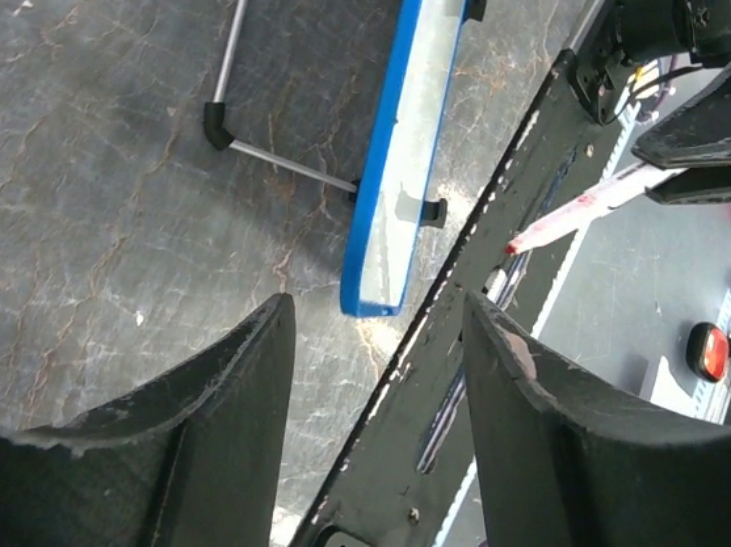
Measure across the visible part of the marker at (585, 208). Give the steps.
Actual size ≈ 5.3 cm
Opposite edges: (507, 252), (658, 168)
Size in the image = √((658 - 507)² + (252 - 168)²) = 173 px
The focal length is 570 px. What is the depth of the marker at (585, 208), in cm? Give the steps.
Distance from the camera = focal length · actual size / size in the image = 570 · 5.3 / 173 = 17.5 cm
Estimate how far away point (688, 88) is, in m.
0.661
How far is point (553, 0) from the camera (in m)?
0.492
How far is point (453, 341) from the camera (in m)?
0.430
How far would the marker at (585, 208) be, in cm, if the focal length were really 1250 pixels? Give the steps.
Distance from the camera = focal length · actual size / size in the image = 1250 · 5.3 / 173 = 38.3 cm
